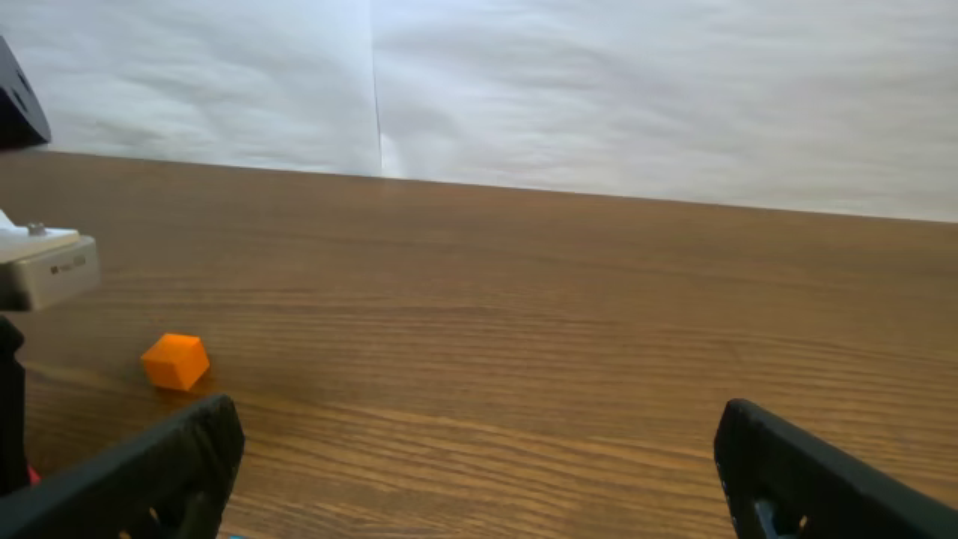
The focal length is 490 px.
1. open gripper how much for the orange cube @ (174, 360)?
about 1.6 inches
